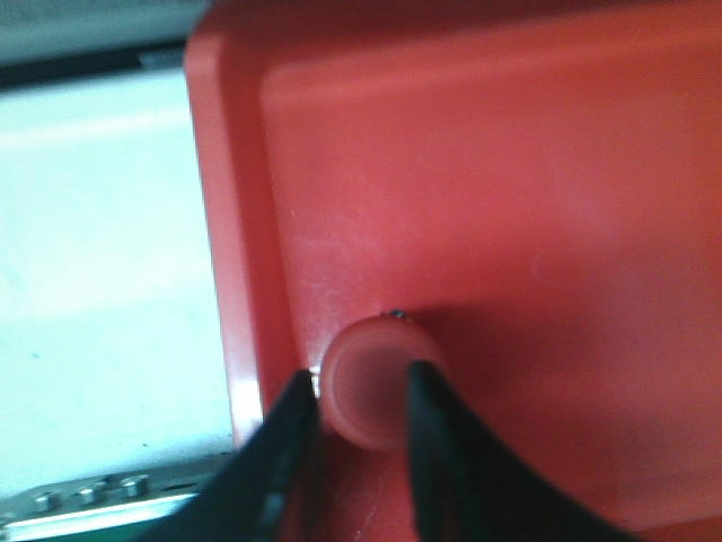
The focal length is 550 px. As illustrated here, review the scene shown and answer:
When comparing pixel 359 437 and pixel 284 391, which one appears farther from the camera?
pixel 359 437

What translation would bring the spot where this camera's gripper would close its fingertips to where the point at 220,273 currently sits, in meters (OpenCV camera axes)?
(-0.055, -0.026, 0.096)

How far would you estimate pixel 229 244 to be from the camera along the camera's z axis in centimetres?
21.4

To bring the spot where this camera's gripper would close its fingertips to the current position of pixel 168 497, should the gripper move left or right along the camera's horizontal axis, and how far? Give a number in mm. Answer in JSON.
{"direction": "left", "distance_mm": 59}

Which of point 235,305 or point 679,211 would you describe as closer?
point 235,305

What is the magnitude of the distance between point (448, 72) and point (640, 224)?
108 millimetres

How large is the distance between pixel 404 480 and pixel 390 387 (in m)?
0.087

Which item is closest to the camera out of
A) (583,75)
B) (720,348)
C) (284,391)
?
(284,391)

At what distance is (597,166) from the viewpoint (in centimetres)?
24.8

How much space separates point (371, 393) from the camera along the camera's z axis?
160 millimetres

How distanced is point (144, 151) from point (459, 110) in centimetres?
14.3

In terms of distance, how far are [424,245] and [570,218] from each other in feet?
0.213

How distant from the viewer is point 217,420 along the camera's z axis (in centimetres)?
23.3

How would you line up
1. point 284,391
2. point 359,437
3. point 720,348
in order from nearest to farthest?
1. point 284,391
2. point 359,437
3. point 720,348

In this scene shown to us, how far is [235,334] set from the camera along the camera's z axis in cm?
20.8

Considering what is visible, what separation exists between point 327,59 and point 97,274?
5.46 inches

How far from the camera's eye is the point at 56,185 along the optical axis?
0.818 feet

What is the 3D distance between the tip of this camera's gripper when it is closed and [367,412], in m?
0.045

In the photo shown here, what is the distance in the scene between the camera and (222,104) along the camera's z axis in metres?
0.223

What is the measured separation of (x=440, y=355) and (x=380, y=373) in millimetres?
19

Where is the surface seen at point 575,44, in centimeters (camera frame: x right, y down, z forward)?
(9.9, -9.7, 25.5)

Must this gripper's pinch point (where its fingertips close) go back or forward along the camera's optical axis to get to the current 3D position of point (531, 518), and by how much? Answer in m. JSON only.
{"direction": "back", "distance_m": 0.053}

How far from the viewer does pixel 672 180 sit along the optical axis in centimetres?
24.6

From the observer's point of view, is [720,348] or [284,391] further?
[720,348]

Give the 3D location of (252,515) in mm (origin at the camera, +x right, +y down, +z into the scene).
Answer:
(-12, 30, 66)

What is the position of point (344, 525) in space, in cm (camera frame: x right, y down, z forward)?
(-0.5, 10.7, 22.5)

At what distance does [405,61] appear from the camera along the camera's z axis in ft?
0.830
